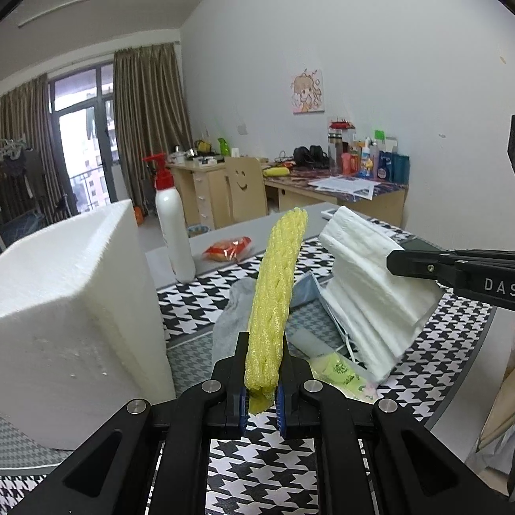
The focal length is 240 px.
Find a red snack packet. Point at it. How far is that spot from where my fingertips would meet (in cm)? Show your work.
Where the fingertips would meet: at (260, 339), depth ≈ 13.1 cm
Red snack packet: at (228, 247), depth ≈ 42.6 cm
Forward = object depth - fingertip depth = 42.6 - 13.1 = 29.5 cm
Right of the fingertips ≈ -5.6 cm
Down from the fingertips ≈ -8.5 cm
Distance = √(forward² + right² + down²) = √(29.5² + (-5.6)² + (-8.5)²) = 31.2 cm
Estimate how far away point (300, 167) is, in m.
1.317
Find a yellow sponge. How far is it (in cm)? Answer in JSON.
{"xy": [273, 293], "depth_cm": 10.7}
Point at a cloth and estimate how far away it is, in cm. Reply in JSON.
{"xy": [370, 285], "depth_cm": 18.8}
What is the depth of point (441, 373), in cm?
20.2
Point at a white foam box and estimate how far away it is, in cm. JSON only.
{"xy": [60, 309], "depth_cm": 9.1}
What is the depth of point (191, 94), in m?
2.760
